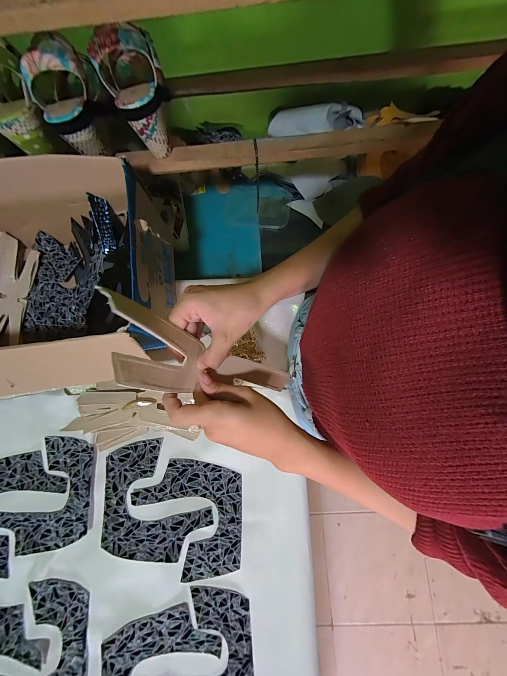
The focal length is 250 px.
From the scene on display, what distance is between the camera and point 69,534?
42.4 cm

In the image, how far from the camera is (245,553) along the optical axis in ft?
1.408

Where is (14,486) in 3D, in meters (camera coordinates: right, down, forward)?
(-0.424, 0.263, 0.452)

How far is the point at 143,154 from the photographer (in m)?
0.445

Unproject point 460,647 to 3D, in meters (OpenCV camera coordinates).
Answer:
(0.783, 1.173, 0.966)

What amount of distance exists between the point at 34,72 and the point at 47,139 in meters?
0.097

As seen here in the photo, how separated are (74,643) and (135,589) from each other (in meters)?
0.111

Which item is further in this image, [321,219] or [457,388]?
[321,219]

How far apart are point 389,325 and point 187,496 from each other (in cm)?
45.2

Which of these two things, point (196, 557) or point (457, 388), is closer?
point (457, 388)

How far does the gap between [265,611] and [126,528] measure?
0.262 m

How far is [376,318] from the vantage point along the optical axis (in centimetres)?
17.1

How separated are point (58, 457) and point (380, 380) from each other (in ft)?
1.827

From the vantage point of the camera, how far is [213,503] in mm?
448

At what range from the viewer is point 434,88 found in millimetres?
636

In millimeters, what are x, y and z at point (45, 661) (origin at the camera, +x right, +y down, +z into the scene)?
(-317, 494, 389)

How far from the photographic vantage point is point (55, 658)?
38.9 cm

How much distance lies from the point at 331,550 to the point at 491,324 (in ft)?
4.164

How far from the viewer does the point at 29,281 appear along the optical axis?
0.497m

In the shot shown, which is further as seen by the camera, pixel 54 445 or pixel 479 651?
pixel 479 651

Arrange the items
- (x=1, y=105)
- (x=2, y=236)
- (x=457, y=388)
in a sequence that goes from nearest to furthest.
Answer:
(x=457, y=388) → (x=1, y=105) → (x=2, y=236)

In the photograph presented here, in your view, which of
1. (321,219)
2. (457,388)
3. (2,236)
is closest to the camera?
(457,388)

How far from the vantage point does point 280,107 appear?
663mm
